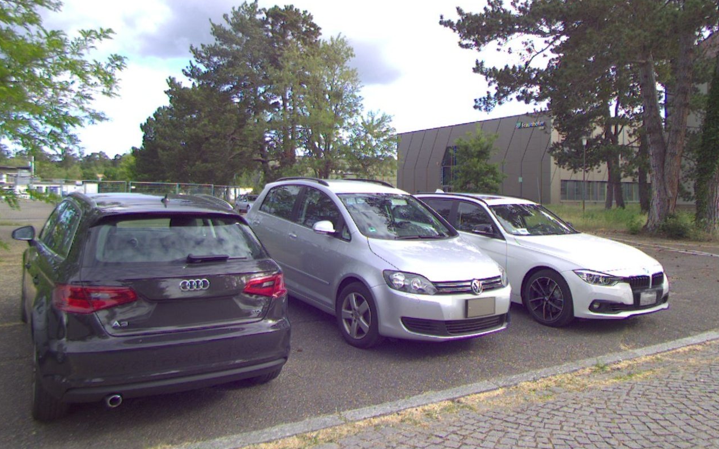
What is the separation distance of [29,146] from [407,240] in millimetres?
8135

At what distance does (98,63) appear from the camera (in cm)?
1071

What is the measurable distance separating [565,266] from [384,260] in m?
2.44

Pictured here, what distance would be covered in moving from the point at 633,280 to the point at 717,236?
13.3 metres

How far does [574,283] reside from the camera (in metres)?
6.38

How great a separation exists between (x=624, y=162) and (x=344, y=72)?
22140mm

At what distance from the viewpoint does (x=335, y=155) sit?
43.2 metres

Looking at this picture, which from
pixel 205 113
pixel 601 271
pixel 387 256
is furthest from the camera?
pixel 205 113

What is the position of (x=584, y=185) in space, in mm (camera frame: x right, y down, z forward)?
(31792, -5253, 79074)

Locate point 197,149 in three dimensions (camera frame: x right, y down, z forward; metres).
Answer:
(-14.83, -6.58, 50.55)

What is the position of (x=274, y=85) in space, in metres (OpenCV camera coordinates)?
(-7.61, -12.00, 49.25)

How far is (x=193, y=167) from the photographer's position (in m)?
45.6

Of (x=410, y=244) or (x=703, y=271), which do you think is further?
(x=703, y=271)

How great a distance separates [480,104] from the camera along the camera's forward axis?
21037 mm

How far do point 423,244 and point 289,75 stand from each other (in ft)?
135

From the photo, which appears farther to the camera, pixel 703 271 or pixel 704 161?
pixel 704 161

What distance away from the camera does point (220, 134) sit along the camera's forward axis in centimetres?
4603

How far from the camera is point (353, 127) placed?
153ft

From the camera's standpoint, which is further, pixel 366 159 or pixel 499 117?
pixel 499 117

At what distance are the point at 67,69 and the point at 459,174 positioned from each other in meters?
40.5

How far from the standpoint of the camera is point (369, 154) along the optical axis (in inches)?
1775

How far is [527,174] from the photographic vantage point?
5969cm

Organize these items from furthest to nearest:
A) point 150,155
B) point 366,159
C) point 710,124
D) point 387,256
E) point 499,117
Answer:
point 150,155, point 499,117, point 366,159, point 710,124, point 387,256
